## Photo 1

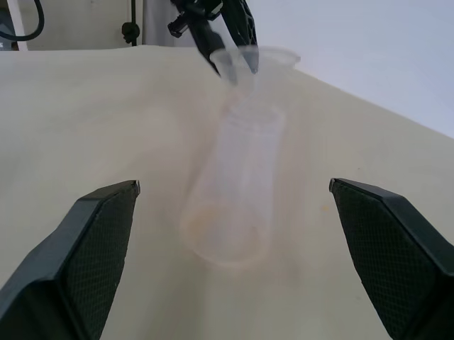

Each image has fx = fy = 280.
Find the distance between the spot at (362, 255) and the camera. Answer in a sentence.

The camera sees the spot at (362, 255) at a depth of 8.0 cm.

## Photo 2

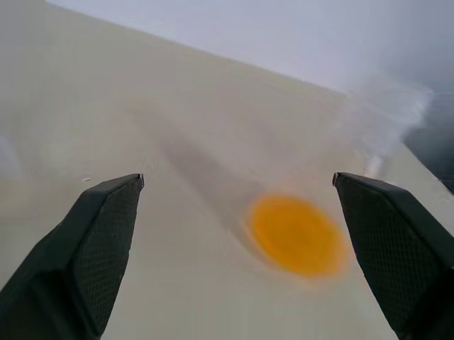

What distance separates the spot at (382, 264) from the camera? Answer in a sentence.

The spot at (382, 264) has a depth from the camera of 7.3 cm.

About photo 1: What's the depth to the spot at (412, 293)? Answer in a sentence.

In camera coordinates, the spot at (412, 293) has a depth of 6.1 cm.

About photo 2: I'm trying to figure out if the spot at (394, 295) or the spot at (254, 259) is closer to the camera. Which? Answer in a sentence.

When the spot at (394, 295) and the spot at (254, 259) are compared by distance to the camera, the closer is the spot at (394, 295).

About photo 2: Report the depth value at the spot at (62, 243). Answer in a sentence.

The estimated depth of the spot at (62, 243) from the camera is 5.9 cm.

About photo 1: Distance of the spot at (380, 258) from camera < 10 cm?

Yes

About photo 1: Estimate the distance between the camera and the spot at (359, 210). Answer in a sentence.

The estimated depth of the spot at (359, 210) from the camera is 8.2 cm.

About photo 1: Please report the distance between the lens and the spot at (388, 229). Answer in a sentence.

The camera is separated from the spot at (388, 229) by 6.9 cm.

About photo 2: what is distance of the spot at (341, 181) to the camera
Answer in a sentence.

The spot at (341, 181) is at a depth of 9.7 cm.

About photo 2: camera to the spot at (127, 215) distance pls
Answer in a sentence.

Along the camera's viewing axis, the spot at (127, 215) is 8.7 cm out.

